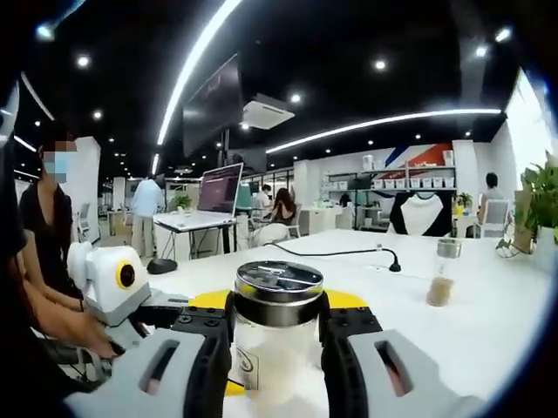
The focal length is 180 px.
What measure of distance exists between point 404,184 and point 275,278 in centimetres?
515.7

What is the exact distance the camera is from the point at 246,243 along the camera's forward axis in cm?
226.7

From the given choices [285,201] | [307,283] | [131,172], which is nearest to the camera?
[307,283]

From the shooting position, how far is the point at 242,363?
9.1cm

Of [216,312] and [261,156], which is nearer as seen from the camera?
[216,312]

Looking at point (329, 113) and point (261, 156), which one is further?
point (329, 113)

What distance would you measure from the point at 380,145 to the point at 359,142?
0.677 meters

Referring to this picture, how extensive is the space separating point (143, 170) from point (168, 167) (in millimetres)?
1124

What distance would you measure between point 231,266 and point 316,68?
2.869 m

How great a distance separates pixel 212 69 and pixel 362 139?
4.499m

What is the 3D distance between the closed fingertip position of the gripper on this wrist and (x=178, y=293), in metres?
0.331

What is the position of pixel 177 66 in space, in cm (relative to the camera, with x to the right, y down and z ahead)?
(-142.0, -202.5, 173.5)

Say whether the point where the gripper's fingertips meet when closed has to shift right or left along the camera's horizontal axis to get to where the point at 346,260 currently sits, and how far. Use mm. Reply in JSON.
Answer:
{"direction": "right", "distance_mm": 213}

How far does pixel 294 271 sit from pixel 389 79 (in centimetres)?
341.1

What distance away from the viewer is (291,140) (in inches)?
188.94

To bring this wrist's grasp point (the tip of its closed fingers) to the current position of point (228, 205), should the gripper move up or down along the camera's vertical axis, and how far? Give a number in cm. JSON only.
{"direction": "up", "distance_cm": 7.1}

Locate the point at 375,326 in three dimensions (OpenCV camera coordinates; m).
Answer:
(0.044, 0.053, 0.061)

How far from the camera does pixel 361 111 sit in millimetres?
3303

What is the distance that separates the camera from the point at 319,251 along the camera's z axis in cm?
68.6

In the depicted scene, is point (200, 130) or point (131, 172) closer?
point (200, 130)

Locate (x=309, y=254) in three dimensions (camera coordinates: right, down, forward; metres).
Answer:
(0.110, 0.160, 0.621)

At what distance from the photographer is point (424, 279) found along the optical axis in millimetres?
327

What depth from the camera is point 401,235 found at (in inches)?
33.88

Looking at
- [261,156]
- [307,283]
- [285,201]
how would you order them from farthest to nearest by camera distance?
[285,201], [261,156], [307,283]

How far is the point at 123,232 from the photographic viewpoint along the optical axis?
3.128 metres

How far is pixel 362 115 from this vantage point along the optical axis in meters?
3.438

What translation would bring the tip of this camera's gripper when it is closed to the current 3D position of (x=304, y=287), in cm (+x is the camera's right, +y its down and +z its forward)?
(0.3, -1.3, -3.6)
